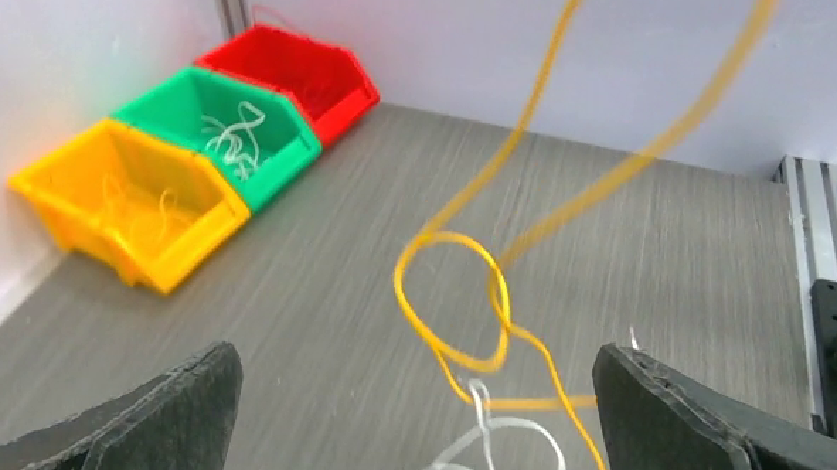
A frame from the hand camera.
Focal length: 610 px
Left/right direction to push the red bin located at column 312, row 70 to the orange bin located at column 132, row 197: left.
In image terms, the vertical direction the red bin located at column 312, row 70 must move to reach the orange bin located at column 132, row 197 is down.
